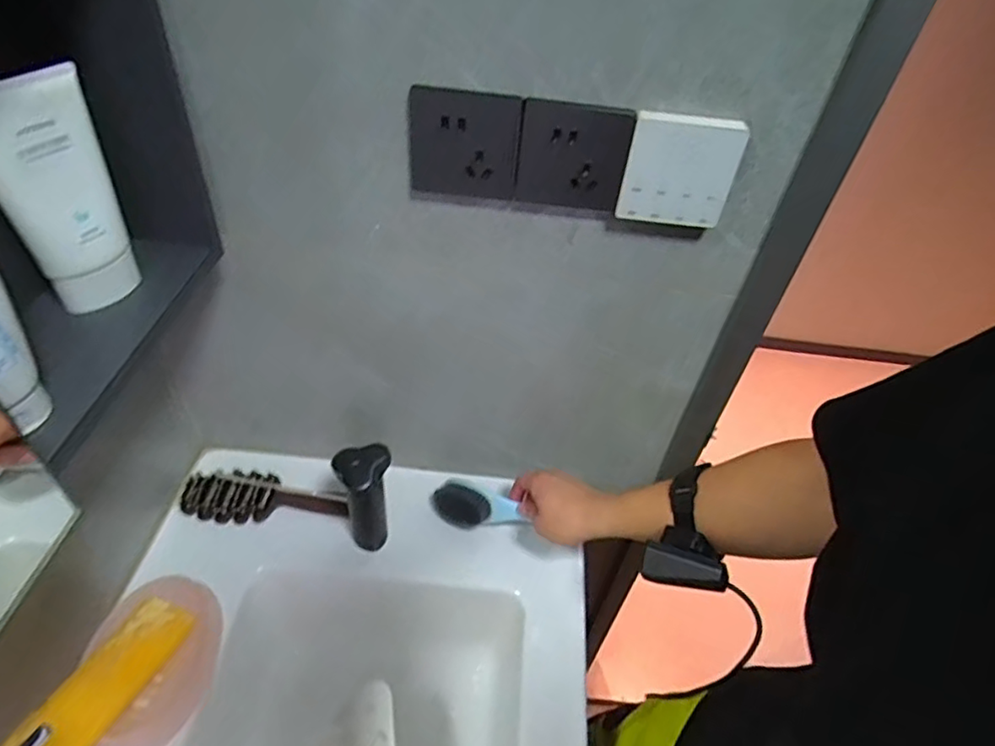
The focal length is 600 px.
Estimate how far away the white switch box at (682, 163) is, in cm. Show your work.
Endpoints: (626, 163), (736, 175)
Real size ≈ 9.1 cm
Size in pixels = √((736 - 626)² + (175 - 163)²) = 111 px
Distance = focal length · real size / size in pixels = 600 · 9.1 / 111 = 49.2 cm
